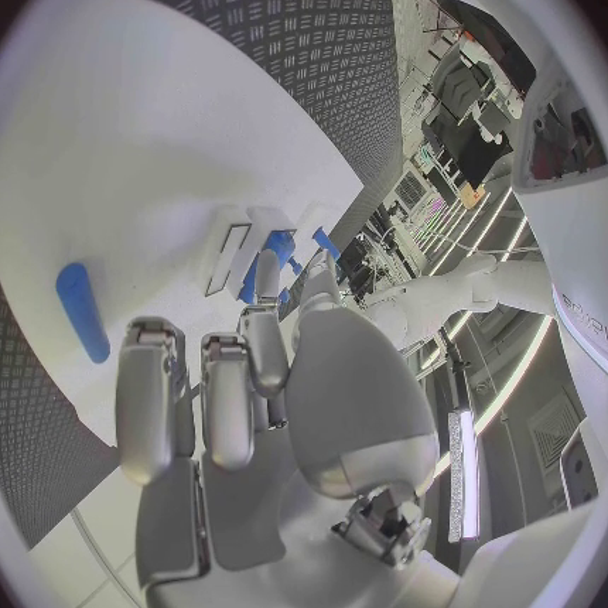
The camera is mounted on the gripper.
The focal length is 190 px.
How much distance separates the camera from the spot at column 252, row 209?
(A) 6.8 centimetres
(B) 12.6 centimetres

B

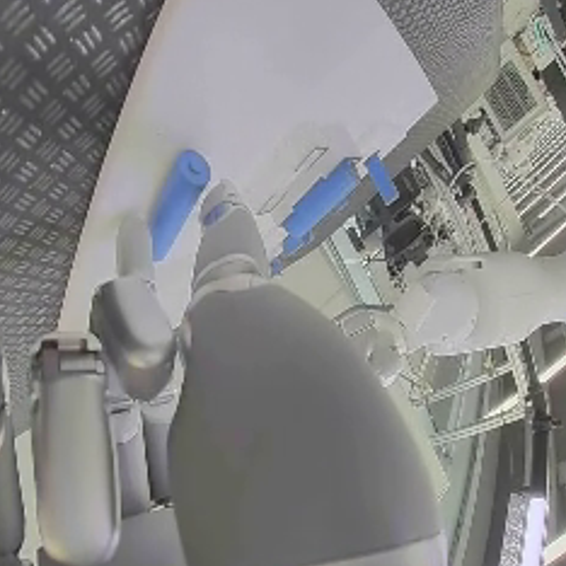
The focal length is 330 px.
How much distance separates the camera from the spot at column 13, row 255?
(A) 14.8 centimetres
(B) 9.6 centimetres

B

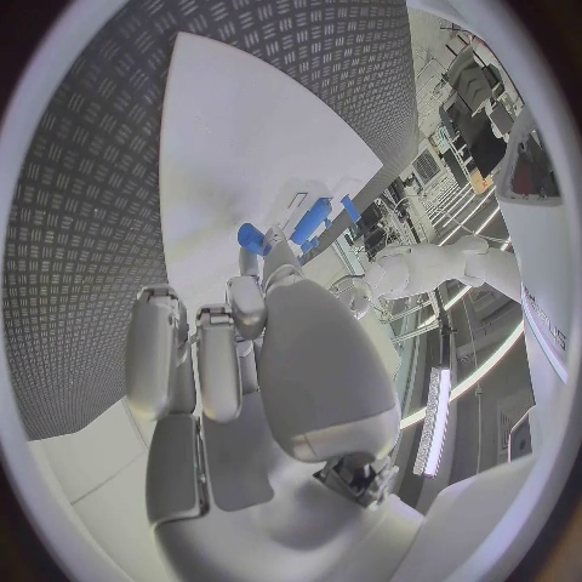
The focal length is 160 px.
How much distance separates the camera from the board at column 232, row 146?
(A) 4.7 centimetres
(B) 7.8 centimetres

B

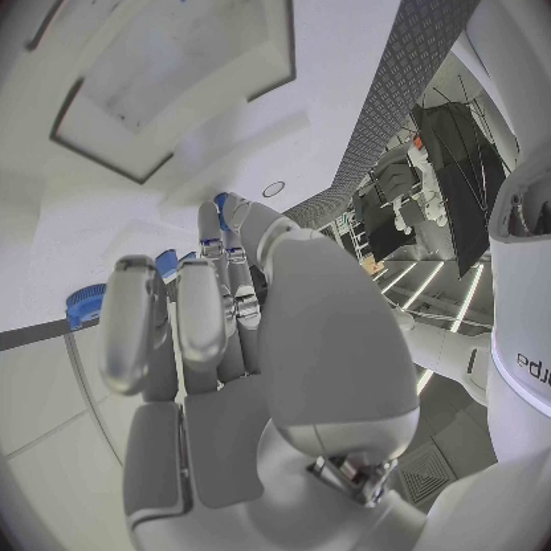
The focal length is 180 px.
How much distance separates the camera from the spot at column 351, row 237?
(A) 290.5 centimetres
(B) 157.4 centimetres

A

